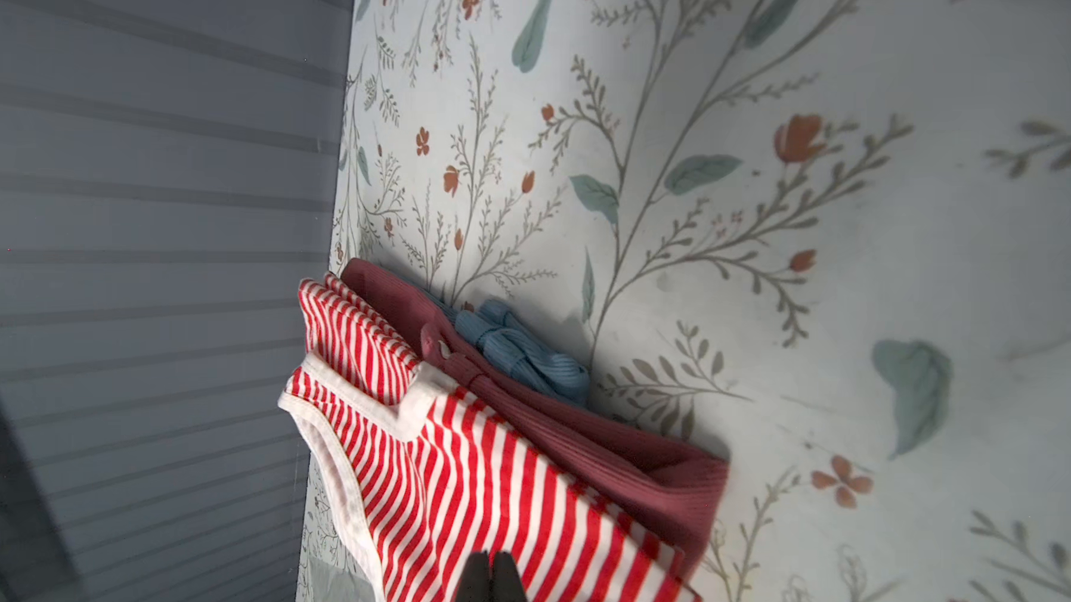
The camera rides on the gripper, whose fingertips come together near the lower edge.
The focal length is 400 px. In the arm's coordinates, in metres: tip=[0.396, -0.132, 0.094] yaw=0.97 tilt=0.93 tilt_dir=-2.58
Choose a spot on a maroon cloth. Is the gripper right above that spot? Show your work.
Maroon cloth: at (662, 479)
Spot straight below the gripper: (632, 498)
Gap right in the picture ≈ 0.004 m
Gap up in the picture ≈ 0.005 m
Picture right, in the arm's axes = (cos(yaw), sin(yaw)) = (cos(0.97), sin(0.97)) = (0.565, 0.825)
Picture up, in the arm's axes = (-sin(yaw), cos(yaw)) = (-0.825, 0.565)
Move = gap right × picture right + gap up × picture up = 0.004 × (0.565, 0.825) + 0.005 × (-0.825, 0.565) = (-0.002, 0.006) m
Goal = tip + move = (0.396, -0.132) + (-0.002, 0.006) = (0.394, -0.126) m
Length of the move = √((-0.002)² + 0.006²) = 0.006 m
Lined up (within 0.02 m)? 0.006 < 0.02, so yes
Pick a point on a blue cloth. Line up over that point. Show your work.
Blue cloth: at (474, 325)
Spot straight below the gripper: (632, 498)
Gap right in the picture ≈ -0.092 m
Gap up in the picture ≈ 0.046 m
Picture right, in the arm's axes = (cos(yaw), sin(yaw)) = (cos(0.97), sin(0.97)) = (0.565, 0.825)
Picture up, in the arm's axes = (-sin(yaw), cos(yaw)) = (-0.825, 0.565)
Move = gap right × picture right + gap up × picture up = -0.092 × (0.565, 0.825) + 0.046 × (-0.825, 0.565) = (-0.090, -0.050) m
Goal = tip + move = (0.396, -0.132) + (-0.090, -0.050) = (0.306, -0.182) m
Length of the move = √((-0.090)² + (-0.050)²) = 0.103 m
Lined up already (within 0.02 m)? 0.103 ≥ 0.02, so no
